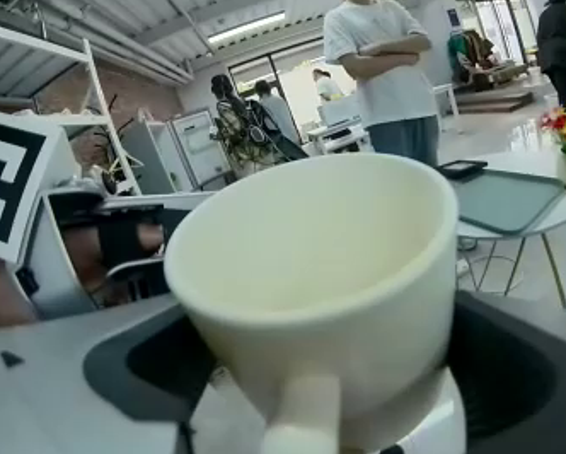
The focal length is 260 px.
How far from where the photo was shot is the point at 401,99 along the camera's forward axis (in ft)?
2.891

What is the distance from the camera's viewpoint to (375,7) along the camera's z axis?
790mm

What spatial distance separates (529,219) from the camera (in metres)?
0.359

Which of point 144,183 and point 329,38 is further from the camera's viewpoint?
point 144,183

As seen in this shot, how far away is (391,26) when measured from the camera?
80.0 cm

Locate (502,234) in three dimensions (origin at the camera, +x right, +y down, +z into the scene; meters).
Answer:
(0.395, 0.034, 0.378)

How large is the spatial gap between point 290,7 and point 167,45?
197.6cm

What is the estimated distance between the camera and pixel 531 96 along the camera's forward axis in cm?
243.4

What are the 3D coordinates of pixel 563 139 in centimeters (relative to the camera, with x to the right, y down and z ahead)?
(56.0, -14.5, 31.4)

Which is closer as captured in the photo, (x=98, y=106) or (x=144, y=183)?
(x=98, y=106)

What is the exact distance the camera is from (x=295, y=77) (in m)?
3.756

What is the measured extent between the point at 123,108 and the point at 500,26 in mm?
6629

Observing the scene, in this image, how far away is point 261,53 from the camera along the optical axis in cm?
381.9

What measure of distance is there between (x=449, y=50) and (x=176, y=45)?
4.843 m

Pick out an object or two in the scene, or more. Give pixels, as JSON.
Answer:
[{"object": "cup", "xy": [316, 261]}]

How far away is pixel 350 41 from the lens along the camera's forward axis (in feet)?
2.738

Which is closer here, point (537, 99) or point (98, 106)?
point (98, 106)

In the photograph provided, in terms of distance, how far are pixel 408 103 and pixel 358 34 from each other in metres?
0.357
